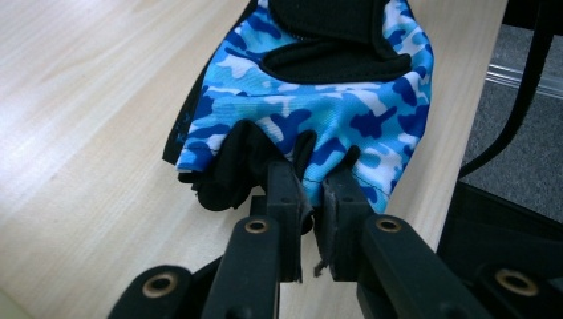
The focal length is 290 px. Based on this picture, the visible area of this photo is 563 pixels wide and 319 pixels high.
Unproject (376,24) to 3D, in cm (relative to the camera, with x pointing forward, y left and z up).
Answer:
(10.1, -3.3, 4.8)

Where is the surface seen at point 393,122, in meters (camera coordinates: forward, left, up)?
(0.090, -0.035, 0.012)

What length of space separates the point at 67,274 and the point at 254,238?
11.8 centimetres

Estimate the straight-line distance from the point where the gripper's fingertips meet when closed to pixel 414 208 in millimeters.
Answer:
60

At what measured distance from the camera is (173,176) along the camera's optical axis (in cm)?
15.2

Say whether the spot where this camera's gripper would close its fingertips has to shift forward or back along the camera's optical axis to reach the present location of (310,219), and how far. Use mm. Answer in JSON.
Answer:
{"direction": "back", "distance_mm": 24}

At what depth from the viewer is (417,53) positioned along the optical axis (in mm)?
92

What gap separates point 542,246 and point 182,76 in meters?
0.274

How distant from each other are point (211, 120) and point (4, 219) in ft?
0.454

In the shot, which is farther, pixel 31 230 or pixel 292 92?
pixel 31 230

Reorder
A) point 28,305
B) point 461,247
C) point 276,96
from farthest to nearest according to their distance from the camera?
point 461,247 > point 28,305 > point 276,96

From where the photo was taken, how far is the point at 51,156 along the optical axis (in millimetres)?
163

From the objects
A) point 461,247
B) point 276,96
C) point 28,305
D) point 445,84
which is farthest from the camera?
point 461,247

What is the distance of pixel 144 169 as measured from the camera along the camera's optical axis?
0.511 ft

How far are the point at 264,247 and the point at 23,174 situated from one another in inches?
6.72

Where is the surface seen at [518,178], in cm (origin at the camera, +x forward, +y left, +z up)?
(81.1, -67.2, -5.4)

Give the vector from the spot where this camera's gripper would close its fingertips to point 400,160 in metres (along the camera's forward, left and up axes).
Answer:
(-0.022, -0.028, 0.007)

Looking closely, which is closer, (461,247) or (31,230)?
(31,230)

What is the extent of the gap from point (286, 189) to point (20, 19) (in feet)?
0.947

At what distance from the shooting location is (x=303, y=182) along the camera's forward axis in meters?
0.091

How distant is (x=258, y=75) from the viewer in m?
0.091

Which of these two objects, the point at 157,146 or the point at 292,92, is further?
the point at 157,146

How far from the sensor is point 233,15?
21.8 cm

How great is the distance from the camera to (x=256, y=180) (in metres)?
0.096

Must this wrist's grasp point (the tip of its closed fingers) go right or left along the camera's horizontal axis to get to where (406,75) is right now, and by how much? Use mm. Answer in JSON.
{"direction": "right", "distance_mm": 29}

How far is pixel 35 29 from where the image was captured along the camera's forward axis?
224 millimetres
